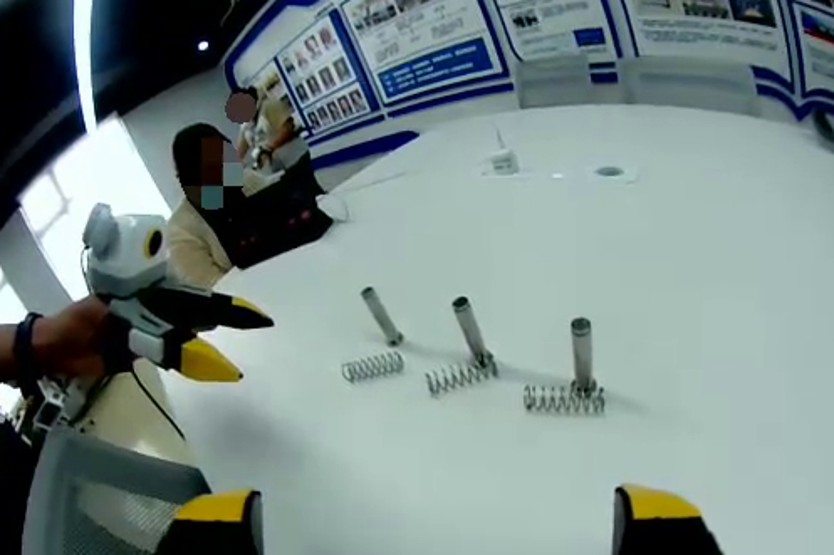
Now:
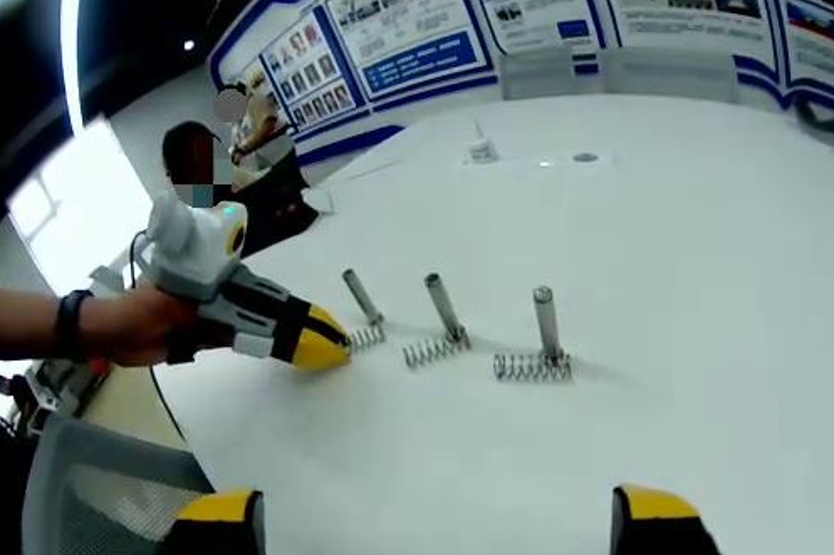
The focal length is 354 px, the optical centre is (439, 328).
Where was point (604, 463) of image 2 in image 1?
hidden
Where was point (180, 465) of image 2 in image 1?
[187, 481]
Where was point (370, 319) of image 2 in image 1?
[388, 338]
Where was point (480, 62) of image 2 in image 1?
[496, 69]
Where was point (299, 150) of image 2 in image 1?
[313, 153]
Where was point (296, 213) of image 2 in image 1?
[309, 221]
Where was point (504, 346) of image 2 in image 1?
[532, 374]
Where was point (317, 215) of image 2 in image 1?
[332, 223]
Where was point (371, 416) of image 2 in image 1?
[392, 444]
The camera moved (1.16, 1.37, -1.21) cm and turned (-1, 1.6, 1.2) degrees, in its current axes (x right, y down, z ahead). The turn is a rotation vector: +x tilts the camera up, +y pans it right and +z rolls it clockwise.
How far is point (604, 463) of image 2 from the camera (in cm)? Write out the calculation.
Same point in image 1: hidden, so can't triangulate
Depth by eye ~ 16.8 cm
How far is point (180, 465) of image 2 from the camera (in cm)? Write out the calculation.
Same point in image 1: (187, 481)
Lens distortion: too large to triangulate
Depth by eye ~ 26.6 cm
